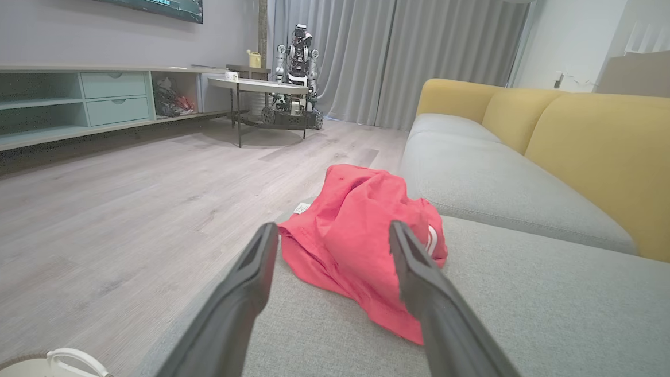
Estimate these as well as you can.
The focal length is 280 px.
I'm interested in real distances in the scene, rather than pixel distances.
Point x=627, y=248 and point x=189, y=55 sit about 304.9 centimeters from each other.
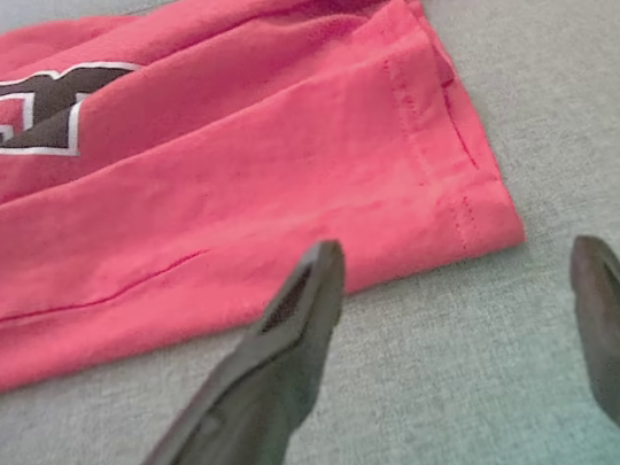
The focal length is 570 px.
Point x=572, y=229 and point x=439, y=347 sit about 5.6 centimeters from each other.
